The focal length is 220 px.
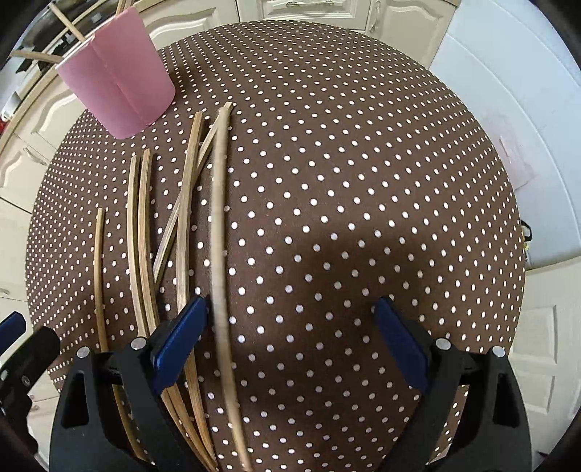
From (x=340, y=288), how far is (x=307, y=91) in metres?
0.141

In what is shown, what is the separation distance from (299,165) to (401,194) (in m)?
0.063

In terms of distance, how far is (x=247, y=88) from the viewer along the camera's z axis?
0.482 ft

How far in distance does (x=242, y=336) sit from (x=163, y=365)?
46 millimetres

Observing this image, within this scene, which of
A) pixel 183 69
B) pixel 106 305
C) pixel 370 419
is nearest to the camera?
pixel 370 419

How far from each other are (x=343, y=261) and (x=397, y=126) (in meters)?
0.107

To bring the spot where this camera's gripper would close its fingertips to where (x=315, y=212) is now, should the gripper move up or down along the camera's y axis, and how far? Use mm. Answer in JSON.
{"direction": "up", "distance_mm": 49}

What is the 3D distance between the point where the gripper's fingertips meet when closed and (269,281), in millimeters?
27

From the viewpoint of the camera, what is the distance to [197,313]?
0.095m

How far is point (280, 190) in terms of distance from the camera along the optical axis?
4.79 inches

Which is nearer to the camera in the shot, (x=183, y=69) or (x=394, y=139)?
(x=394, y=139)

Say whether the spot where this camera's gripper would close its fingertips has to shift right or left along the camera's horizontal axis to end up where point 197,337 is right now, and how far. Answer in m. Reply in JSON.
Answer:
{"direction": "left", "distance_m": 0.044}

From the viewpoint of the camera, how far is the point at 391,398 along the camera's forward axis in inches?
3.50

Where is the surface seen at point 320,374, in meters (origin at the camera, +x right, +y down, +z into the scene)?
(0.015, 0.069, 0.096)

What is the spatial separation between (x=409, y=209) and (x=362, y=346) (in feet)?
0.265

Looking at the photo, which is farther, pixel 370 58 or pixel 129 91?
pixel 370 58

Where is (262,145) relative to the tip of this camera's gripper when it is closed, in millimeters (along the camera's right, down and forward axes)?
(-18, -93, 1)

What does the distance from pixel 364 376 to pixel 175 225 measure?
0.132 metres

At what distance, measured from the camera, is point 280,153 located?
0.421 feet

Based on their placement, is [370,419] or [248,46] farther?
[248,46]

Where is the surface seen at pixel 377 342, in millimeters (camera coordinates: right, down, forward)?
(45, 54, 99)

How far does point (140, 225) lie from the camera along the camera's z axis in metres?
0.115

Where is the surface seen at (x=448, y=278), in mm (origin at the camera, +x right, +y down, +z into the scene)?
(93, 25, 105)

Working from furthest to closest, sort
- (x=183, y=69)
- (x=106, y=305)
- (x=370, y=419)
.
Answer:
(x=183, y=69), (x=106, y=305), (x=370, y=419)

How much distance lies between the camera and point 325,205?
0.389ft

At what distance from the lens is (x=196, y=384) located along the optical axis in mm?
92

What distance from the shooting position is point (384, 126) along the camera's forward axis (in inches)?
5.24
